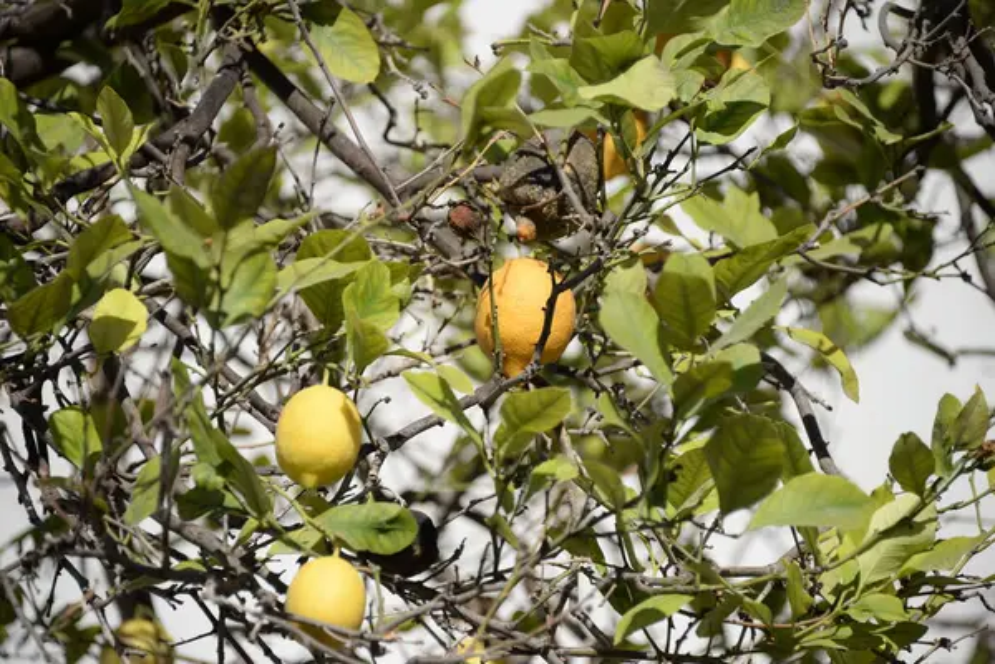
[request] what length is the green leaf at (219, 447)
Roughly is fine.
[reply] Around 0.1 m.
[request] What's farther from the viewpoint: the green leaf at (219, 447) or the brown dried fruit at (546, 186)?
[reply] The brown dried fruit.
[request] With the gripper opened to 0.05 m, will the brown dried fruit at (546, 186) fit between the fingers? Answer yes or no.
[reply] No.
